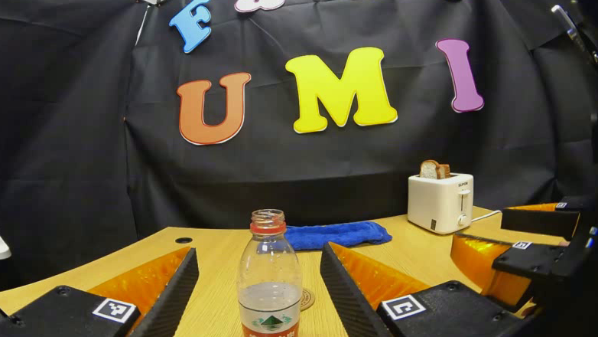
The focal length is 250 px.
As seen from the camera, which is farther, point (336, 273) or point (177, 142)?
point (177, 142)

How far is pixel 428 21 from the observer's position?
62.0 cm

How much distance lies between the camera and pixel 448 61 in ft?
2.003

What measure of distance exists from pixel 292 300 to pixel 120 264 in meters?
0.437

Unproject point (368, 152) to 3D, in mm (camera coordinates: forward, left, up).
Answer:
(655, -192, 46)

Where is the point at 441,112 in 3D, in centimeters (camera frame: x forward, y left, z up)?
(63.7, -44.2, 17.9)

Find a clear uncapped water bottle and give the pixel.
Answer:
[270, 297]

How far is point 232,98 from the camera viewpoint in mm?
699

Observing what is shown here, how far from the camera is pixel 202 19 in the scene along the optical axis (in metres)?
0.751

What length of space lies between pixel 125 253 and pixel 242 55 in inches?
29.55

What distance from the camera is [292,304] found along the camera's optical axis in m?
0.157

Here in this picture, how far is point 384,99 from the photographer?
0.649 m

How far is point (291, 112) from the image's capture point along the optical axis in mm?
675

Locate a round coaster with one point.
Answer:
(307,297)

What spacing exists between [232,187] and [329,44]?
0.581 metres

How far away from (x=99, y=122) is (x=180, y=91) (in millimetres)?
326

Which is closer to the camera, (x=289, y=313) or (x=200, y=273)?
(x=289, y=313)

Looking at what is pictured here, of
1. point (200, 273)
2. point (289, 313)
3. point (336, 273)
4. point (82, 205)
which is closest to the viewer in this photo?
point (336, 273)

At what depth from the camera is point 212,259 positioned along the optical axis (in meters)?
0.466
